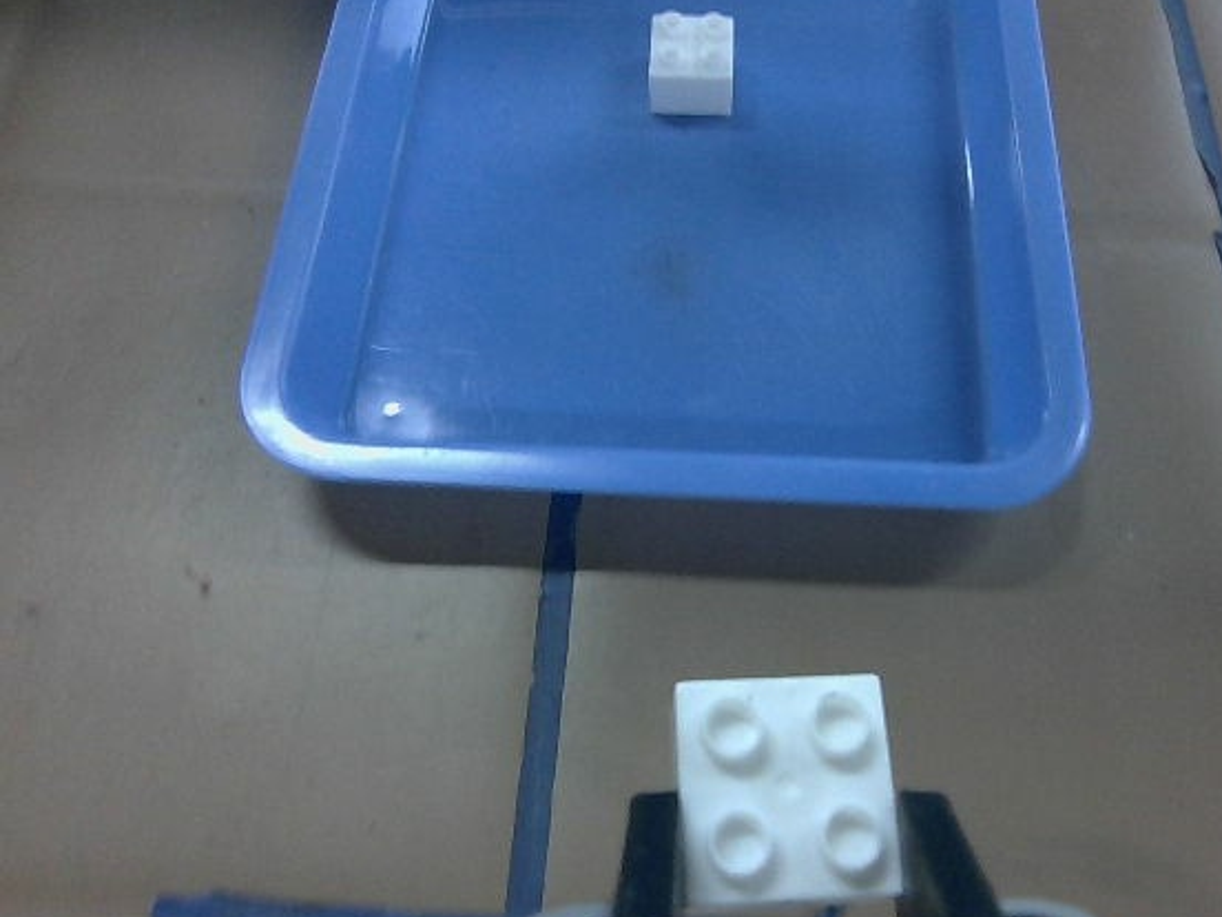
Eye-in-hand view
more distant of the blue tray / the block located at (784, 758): the blue tray
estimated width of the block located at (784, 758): 0.030 m
